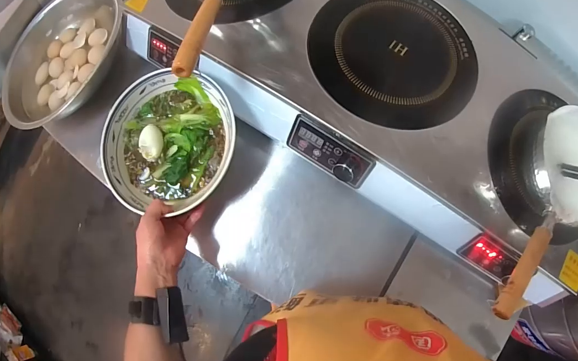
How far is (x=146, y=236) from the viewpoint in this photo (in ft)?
1.464

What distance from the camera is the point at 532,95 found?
0.482 meters

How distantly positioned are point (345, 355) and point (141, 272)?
31.2 centimetres

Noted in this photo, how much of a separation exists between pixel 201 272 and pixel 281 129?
3.165ft

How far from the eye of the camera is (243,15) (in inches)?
21.39

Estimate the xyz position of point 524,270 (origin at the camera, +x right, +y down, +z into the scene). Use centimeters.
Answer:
(29.7, 11.5, 34.8)

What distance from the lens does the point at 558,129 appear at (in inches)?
14.78

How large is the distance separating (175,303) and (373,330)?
0.245 metres

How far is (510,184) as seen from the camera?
1.522 ft

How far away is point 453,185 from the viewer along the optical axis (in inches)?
18.01

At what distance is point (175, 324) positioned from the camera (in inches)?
14.92

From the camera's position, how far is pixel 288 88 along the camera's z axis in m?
0.500

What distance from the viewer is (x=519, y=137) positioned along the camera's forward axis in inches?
18.63

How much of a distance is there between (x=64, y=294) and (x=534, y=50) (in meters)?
2.028

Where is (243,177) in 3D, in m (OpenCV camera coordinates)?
(-0.081, -0.005, 0.601)

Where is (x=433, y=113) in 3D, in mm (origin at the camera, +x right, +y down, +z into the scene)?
(225, -111, 501)
